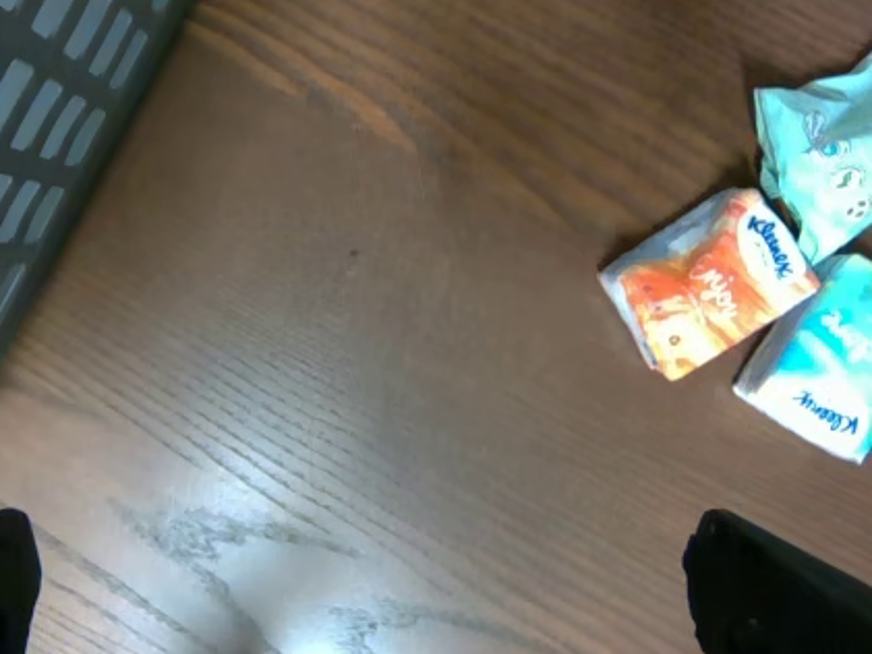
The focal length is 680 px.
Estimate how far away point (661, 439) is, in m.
0.308
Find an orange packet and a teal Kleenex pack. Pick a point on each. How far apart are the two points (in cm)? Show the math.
Orange packet: pixel (711, 280), depth ≈ 27.2 cm
Teal Kleenex pack: pixel (844, 354), depth ≈ 27.2 cm
Gap across the image ≈ 6.3 cm
Depth gap = 27.2 − 27.2 = 0.0 cm
Straight-line distance = √(gap across the image² + depth gap²) = √(6.3² + 0.0²) = 6.3 cm
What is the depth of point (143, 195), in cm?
32.0
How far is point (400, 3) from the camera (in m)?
0.310
